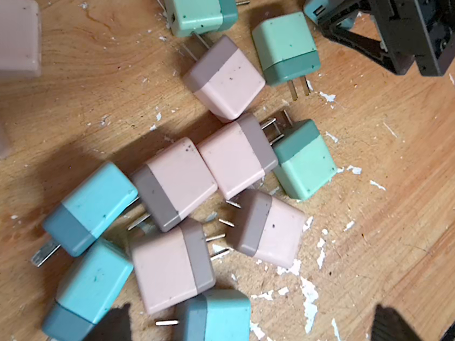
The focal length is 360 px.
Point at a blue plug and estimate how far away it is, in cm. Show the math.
Position in the image: (217, 339)
Opposite edges: (174, 331), (249, 331)
Apparent span = 249 − 174 = 75 px
Real span ≈ 4.8 cm
Distance = focal length × real span / apparent span = 360 × 4.8 / 75 = 23.0 cm
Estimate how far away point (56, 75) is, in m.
0.233
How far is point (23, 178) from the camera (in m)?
0.219
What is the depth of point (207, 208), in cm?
26.1
